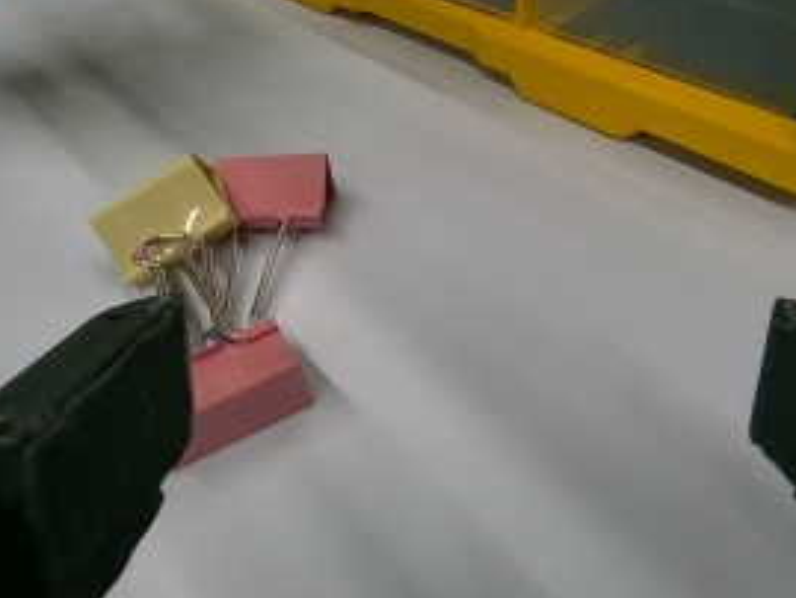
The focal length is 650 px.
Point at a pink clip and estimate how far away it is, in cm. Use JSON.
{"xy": [250, 383], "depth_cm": 16.5}
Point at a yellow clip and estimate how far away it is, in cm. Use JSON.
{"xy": [179, 205], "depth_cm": 21.2}
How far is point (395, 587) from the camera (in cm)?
14.3
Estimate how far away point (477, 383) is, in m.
0.178
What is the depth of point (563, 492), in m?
0.154
